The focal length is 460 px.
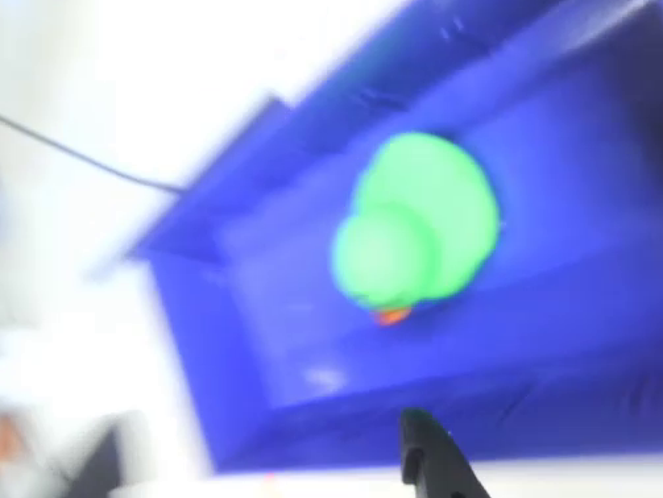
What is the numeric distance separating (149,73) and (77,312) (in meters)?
0.239

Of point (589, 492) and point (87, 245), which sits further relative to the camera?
point (87, 245)

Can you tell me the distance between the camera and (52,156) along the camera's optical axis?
0.435 m

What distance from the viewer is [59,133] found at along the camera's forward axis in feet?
1.347

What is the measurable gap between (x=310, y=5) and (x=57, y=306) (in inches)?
15.14

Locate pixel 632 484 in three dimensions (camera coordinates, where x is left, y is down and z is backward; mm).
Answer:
(-102, 80, -156)

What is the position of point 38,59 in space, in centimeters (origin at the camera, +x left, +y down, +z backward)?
(27.3, -17.6, -42.9)

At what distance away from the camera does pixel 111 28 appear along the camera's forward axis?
350 mm

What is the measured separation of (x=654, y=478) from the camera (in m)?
0.152

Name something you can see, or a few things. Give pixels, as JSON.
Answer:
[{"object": "blurred blue box", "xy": [256, 327]}, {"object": "duck", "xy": [414, 232]}]

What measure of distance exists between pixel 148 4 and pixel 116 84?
0.064 meters

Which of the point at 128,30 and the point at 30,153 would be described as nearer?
the point at 128,30

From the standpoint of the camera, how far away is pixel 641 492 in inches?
6.06

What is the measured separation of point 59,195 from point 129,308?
15.0cm

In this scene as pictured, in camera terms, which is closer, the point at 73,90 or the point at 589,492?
the point at 589,492

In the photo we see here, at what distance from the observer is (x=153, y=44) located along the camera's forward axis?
0.316 m

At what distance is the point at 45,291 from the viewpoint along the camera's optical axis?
18.09 inches

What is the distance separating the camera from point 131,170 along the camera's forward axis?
0.340 m
